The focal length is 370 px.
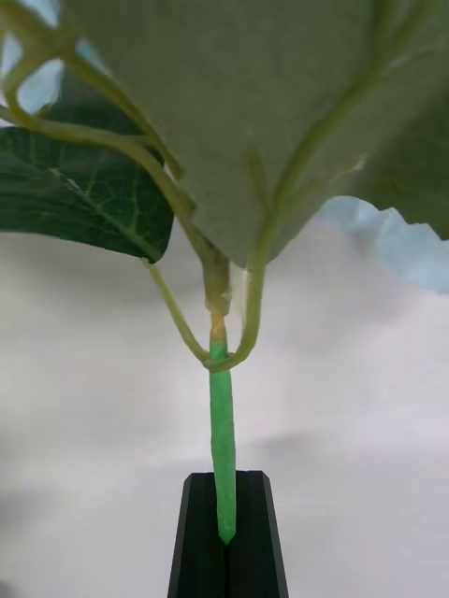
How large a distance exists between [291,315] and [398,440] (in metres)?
0.059

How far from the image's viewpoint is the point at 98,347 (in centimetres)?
12.3

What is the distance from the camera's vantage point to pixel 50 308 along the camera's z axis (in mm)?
121

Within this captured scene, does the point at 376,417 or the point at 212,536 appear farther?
the point at 376,417

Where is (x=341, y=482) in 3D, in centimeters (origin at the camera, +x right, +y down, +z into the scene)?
(4.3, 6.5, 12.9)

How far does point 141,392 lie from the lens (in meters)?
0.126

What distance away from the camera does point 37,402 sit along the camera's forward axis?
0.418 ft

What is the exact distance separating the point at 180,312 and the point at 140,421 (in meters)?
0.042

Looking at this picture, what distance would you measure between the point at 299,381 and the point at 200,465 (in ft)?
0.153

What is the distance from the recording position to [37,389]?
0.127 m

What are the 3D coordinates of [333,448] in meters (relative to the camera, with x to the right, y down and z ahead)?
(0.040, 0.052, 0.127)

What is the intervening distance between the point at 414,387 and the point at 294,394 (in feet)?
0.132

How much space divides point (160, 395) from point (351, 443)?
6.8cm

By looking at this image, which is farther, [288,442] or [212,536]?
[288,442]

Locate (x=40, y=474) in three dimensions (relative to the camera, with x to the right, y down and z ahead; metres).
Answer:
(-0.065, 0.064, 0.133)

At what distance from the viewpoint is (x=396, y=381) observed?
12.2 cm

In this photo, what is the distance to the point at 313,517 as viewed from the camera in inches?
5.21

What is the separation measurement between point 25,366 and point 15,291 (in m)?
0.026

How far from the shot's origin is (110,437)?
12.9cm

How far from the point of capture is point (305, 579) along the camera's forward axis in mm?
137

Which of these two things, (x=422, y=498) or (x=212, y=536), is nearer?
(x=212, y=536)
